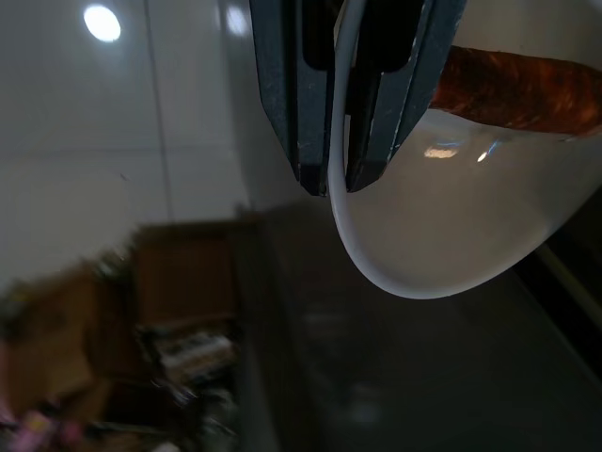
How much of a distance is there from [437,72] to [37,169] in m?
0.966

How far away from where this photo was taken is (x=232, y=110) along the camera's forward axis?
0.845 metres

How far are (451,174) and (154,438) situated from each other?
42.80 inches

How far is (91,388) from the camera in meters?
0.864

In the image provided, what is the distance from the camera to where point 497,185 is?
16.2 cm

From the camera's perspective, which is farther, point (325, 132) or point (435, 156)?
point (435, 156)

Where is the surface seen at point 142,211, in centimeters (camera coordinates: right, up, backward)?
(-40.5, 5.4, -94.7)

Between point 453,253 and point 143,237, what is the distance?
984 millimetres

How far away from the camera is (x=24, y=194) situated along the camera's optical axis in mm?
831

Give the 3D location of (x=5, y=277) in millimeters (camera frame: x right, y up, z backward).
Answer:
(-760, -114, -947)

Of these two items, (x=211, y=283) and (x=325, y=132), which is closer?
(x=325, y=132)

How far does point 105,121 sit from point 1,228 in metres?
0.363

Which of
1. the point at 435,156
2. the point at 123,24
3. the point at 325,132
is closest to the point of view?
the point at 325,132

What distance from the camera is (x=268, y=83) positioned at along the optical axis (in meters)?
0.072

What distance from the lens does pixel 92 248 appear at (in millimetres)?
976

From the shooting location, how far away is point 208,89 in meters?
0.802

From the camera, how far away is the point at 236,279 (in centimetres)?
98.6

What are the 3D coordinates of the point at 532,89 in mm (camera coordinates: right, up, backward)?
(73, 45, -117)

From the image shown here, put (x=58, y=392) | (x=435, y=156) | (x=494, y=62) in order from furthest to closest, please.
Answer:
(x=58, y=392) > (x=435, y=156) > (x=494, y=62)

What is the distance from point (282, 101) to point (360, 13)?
0.021 metres

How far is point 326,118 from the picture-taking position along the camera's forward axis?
7.6 cm

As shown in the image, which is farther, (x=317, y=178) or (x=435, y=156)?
(x=435, y=156)

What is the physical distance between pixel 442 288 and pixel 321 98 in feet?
0.351
